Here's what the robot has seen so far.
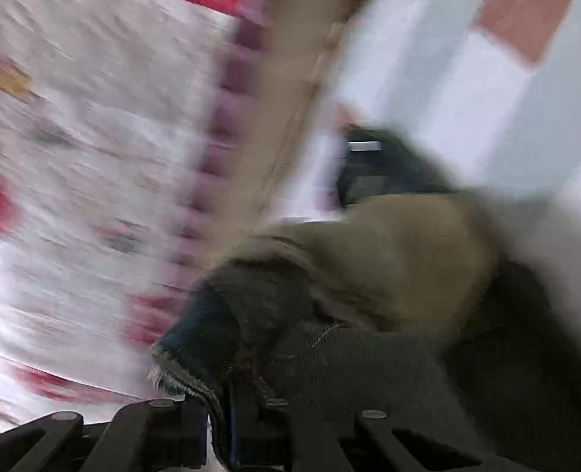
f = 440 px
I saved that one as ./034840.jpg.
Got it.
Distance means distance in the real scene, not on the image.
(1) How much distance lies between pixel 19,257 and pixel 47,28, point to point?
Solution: ~36.7 centimeters
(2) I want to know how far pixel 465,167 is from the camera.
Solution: ~28.7 centimeters
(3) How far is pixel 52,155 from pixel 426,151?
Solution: ~41.6 centimeters
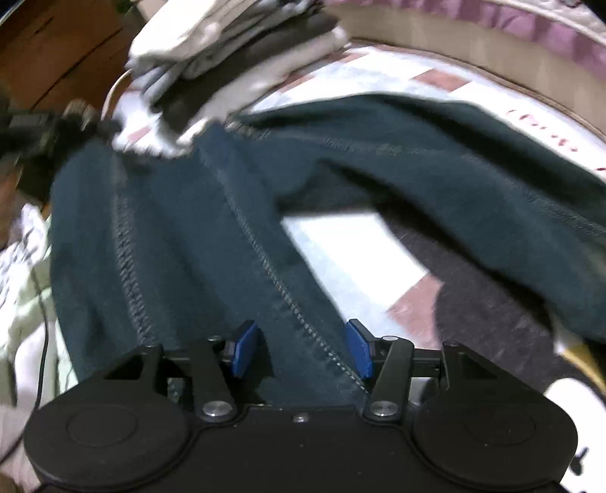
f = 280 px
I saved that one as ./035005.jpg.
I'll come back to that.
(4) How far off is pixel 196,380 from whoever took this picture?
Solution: ~6.7 centimeters
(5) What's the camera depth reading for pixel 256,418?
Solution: ~5.5 centimeters
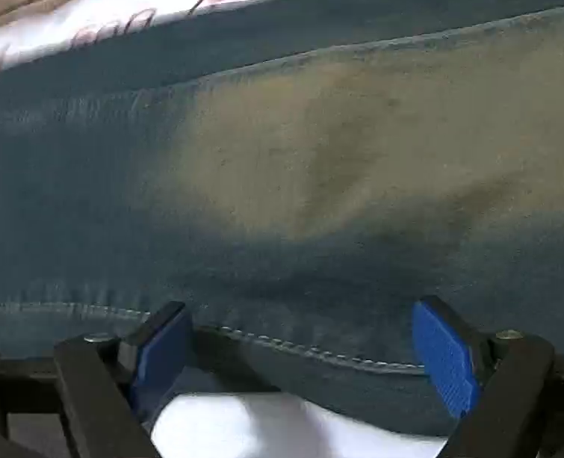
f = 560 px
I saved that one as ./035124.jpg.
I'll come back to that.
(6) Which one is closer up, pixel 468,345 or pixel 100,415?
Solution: Pixel 100,415
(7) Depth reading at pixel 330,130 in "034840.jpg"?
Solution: ~47.2 centimeters
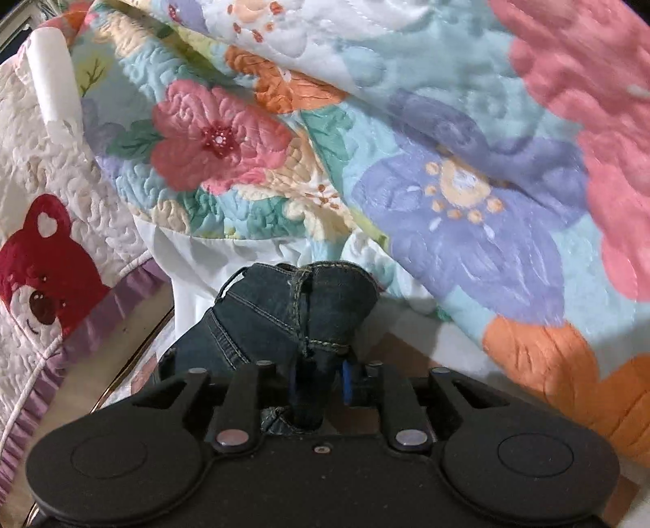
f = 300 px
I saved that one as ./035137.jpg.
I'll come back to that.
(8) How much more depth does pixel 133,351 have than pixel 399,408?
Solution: ~32.9 centimeters
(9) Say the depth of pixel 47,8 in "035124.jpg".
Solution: ~47.1 centimeters
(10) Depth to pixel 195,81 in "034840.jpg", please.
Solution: ~45.6 centimeters
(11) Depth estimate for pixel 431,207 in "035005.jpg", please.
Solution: ~17.8 centimeters
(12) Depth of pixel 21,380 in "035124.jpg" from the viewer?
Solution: ~8.7 centimeters
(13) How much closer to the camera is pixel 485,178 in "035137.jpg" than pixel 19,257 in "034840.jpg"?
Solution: 42.7 centimeters
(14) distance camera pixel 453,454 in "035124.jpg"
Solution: ~6.2 centimeters
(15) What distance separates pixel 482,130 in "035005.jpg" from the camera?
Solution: ~19.2 centimeters
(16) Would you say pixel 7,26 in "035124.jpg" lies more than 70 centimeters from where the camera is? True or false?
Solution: False
